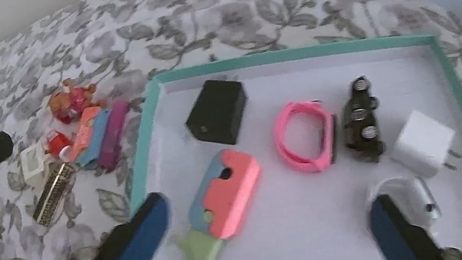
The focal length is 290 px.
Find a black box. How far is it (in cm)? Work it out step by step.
Pixel: (217, 112)
Edges: (209, 142), (223, 80)
Span in pixels = sqrt((223 - 209)^2 + (142 - 80)^2) = 64 px
Real span: about 5.7 cm
Distance from the camera = focal length * real span / span in pixels = 290 * 5.7 / 64 = 25.8 cm
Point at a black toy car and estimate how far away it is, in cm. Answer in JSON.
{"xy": [362, 122], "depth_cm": 20.9}
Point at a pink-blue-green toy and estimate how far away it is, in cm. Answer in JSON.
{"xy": [222, 203], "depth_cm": 20.5}
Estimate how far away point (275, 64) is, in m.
0.273
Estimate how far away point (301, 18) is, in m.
0.321
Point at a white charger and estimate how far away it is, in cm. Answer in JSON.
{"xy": [424, 145], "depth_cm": 19.3}
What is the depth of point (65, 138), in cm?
28.5
